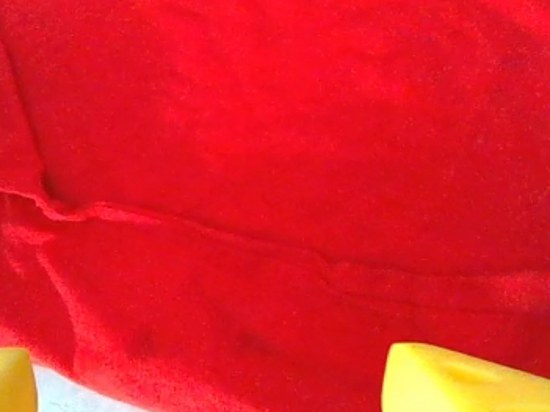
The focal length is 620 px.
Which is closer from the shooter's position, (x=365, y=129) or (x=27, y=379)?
(x=27, y=379)

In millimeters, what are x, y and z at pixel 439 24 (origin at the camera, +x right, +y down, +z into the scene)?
(72, -81, 276)

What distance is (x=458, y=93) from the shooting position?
26.3cm

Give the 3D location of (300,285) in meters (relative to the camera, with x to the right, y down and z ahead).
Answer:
(0.010, 0.033, 0.264)

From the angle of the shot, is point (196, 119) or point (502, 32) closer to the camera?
point (502, 32)

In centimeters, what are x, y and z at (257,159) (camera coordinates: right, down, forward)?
(-0.9, -2.2, 29.2)

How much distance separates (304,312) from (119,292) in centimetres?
9.6

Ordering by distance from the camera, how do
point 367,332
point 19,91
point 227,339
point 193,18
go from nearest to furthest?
point 367,332 → point 227,339 → point 193,18 → point 19,91

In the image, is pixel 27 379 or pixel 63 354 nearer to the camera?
pixel 27 379

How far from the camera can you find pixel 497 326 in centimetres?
23.1

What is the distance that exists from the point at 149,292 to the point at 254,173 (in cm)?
7.5

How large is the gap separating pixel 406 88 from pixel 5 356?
0.733 feet

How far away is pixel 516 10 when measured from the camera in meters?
0.26

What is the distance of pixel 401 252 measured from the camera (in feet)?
0.83

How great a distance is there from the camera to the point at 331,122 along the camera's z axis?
0.28m

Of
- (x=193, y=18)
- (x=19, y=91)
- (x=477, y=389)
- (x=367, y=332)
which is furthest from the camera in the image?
(x=19, y=91)

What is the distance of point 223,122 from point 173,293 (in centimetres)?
8.7

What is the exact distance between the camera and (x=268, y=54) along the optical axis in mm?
309

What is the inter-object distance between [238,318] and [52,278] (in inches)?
4.37

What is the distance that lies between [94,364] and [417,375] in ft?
0.76

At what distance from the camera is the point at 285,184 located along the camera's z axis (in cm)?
28.2

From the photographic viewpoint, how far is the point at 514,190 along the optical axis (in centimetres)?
24.3

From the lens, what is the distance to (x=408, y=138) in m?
0.27
